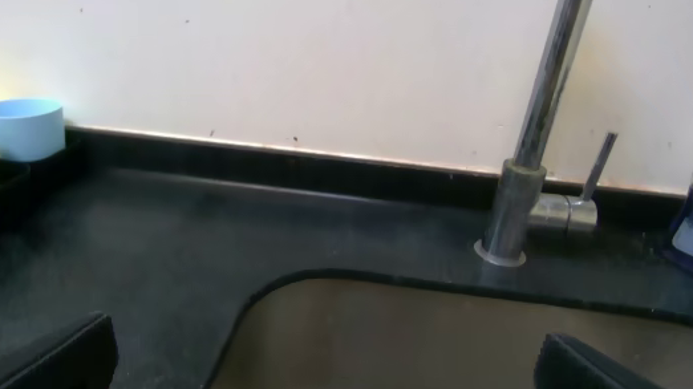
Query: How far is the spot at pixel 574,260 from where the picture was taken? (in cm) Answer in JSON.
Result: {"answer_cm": 42.8}
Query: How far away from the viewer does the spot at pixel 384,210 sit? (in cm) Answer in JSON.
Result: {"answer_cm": 48.6}
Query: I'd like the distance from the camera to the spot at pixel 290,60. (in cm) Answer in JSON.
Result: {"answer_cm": 46.1}
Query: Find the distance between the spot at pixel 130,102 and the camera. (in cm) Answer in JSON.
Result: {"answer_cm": 49.5}
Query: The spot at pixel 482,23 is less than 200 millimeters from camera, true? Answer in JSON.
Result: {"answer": false}
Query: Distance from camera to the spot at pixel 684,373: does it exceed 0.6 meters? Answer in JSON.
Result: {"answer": false}
